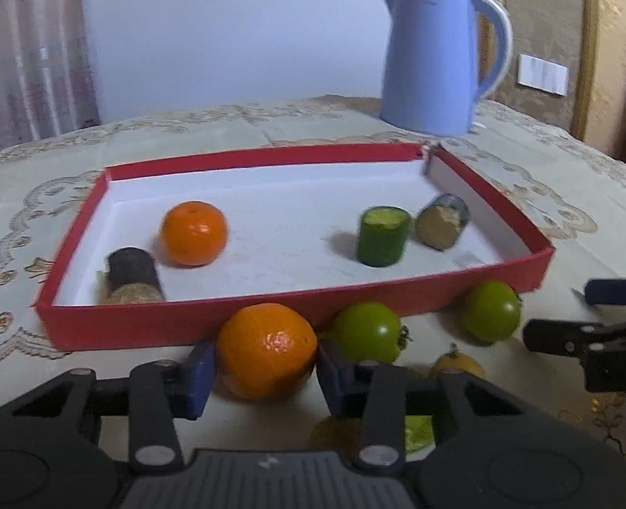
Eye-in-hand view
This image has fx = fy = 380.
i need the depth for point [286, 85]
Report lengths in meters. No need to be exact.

Point [286, 85] sits about 1.09 meters away.

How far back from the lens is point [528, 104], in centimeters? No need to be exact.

The camera is 92 centimeters from point [528, 104].

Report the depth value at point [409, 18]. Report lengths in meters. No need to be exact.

Roughly 0.46 meters.

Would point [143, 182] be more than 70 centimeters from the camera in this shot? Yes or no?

No.

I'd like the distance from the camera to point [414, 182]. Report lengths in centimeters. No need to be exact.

Close to 36 centimeters.

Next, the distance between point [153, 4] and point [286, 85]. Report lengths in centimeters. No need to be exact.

Approximately 50 centimeters.

